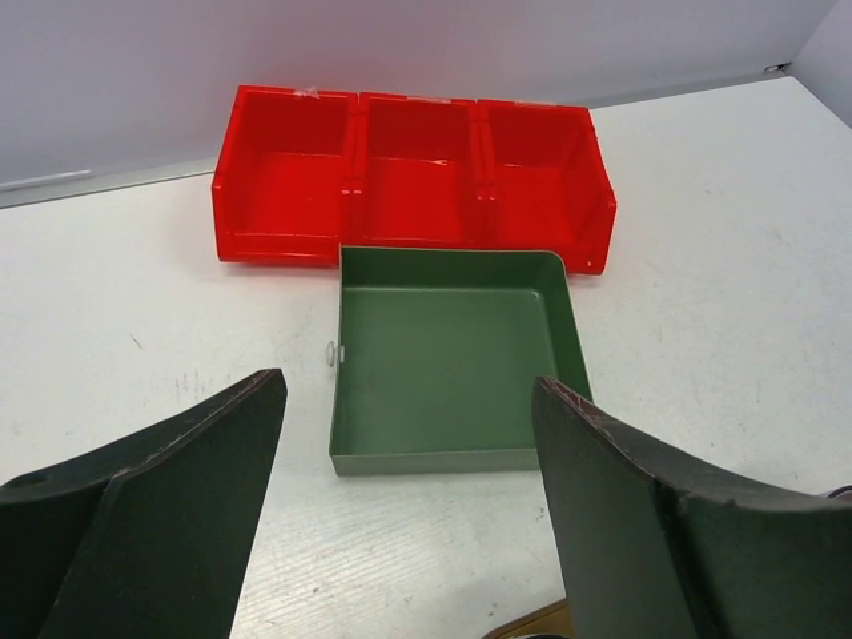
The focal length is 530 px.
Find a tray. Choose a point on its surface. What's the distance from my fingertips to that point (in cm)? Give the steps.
Where the fingertips would meet: at (405, 385), depth: about 14.9 cm
Tray: at (450, 333), depth: about 48.3 cm
Ahead = object depth - fingertip depth = 48.3 - 14.9 = 33.4 cm
Right of the fingertips: about 3.0 cm
Down from the fingertips: about -1.0 cm
Straight-line distance = sqrt(ahead^2 + right^2 + down^2) = sqrt(33.4^2 + 3.0^2 + (-1.0)^2) = 33.5 cm
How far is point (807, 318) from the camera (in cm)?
52.8
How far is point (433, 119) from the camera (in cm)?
54.4
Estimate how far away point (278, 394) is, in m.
0.146
